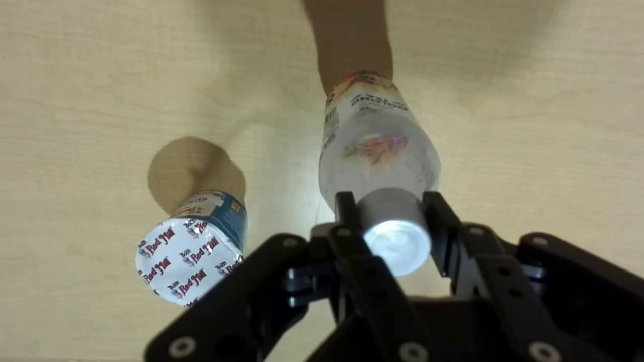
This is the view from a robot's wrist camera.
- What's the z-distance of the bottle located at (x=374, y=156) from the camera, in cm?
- 18.0 centimetres
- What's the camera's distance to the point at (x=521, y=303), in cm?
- 8.6 centimetres
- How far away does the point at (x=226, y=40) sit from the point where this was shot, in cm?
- 33.8 centimetres
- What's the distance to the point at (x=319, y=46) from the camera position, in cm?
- 34.2 centimetres
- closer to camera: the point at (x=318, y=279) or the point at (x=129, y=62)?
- The point at (x=318, y=279)
